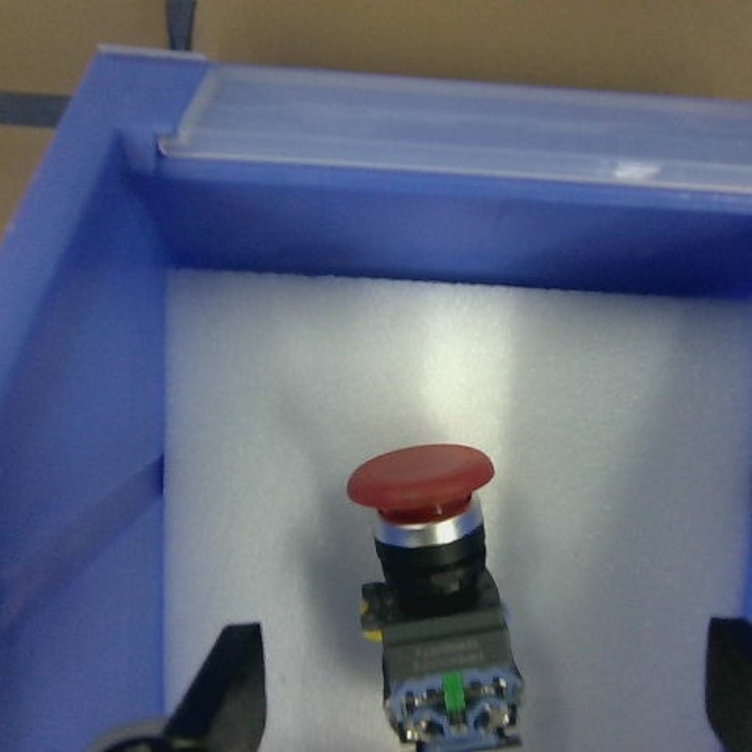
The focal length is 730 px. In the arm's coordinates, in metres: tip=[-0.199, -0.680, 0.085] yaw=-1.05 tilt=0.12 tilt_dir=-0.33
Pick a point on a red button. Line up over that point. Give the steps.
Red button: at (428, 588)
Going straight down, the gripper lands at: (466, 600)
Error right in the image: about -0.009 m
Error up in the image: about 0.004 m
Image right, in the arm's axes = (cos(yaw), sin(yaw)) = (cos(-1.05), sin(-1.05)) = (0.498, -0.867)
Image up, in the arm's axes = (-sin(yaw), cos(yaw)) = (0.867, 0.498)
Move = error right * image right + error up * image up = -0.009 * (0.498, -0.867) + 0.004 * (0.867, 0.498) = (-0.001, 0.010) m
New position = tip + move = (-0.199, -0.680) + (-0.001, 0.010) = (-0.200, -0.670) m
Distance to move = sqrt((-0.001)^2 + 0.010^2) = 0.010 m
Lined up before the move (within 0.02 m)? 0.010 < 0.02, so yes
